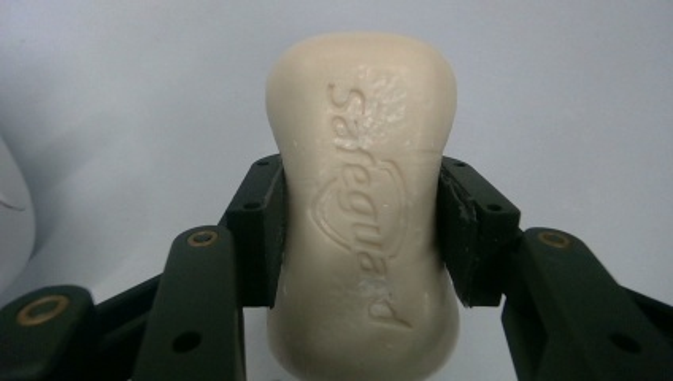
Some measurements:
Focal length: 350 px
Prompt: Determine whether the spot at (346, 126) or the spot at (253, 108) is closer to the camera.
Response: The spot at (346, 126).

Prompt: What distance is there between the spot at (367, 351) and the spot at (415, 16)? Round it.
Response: 7 inches.

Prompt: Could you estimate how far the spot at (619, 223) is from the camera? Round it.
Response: 7 inches.

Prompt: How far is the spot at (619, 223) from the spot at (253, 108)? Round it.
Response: 8 inches.

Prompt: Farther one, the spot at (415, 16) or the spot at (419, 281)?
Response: The spot at (415, 16).

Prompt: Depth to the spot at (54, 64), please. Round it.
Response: 7 inches.

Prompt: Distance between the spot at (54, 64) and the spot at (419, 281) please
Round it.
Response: 8 inches.

